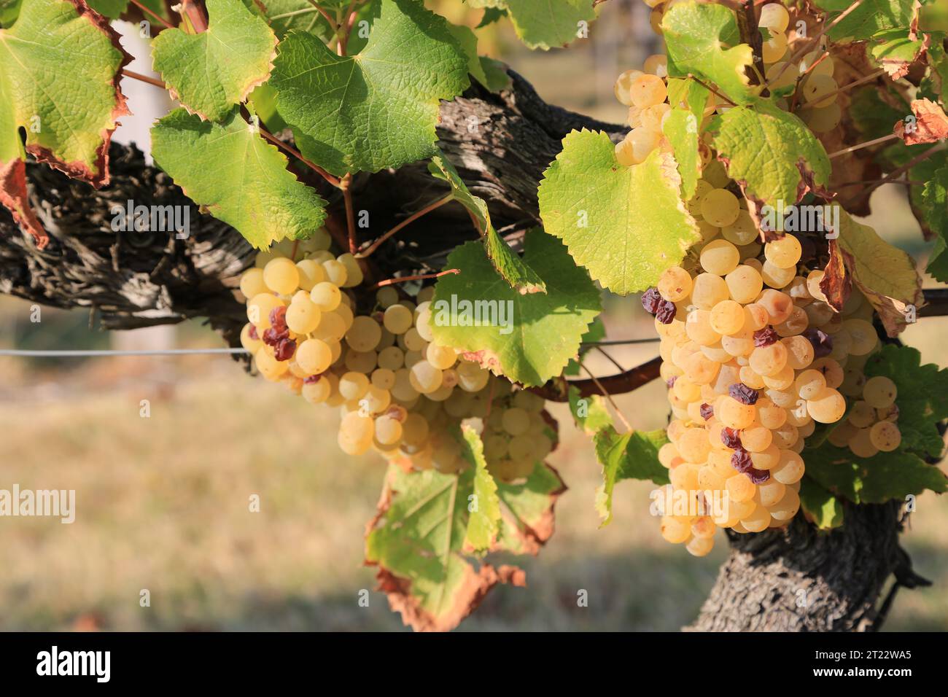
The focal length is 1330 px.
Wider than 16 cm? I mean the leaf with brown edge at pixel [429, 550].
No
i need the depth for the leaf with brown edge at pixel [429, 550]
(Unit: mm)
It's about 702 mm away.
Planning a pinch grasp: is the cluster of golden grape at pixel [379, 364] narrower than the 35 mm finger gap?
No
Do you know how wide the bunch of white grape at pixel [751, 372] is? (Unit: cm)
roughly 9.5 cm
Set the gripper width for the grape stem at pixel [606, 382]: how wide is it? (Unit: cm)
0.7 cm or so.
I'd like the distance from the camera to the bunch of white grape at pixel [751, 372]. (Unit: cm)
It's 54.7 cm away.
